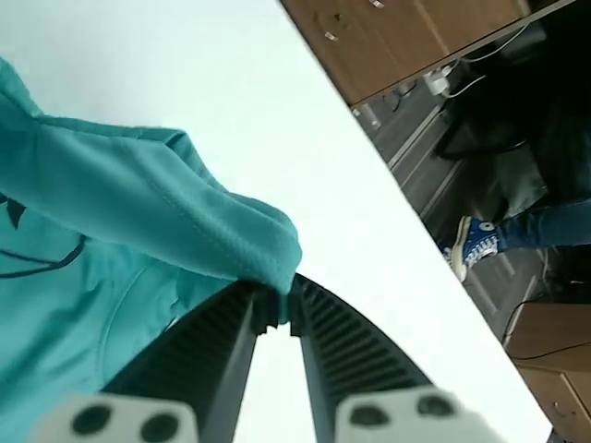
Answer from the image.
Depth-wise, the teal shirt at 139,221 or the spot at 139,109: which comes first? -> The teal shirt at 139,221.
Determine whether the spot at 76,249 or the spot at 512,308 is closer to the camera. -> The spot at 76,249.
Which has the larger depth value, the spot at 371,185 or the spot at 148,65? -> The spot at 371,185.
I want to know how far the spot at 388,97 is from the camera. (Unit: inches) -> 63.8 inches.
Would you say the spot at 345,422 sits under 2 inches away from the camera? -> No.
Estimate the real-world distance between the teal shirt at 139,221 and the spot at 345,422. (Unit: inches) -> 4.1 inches.
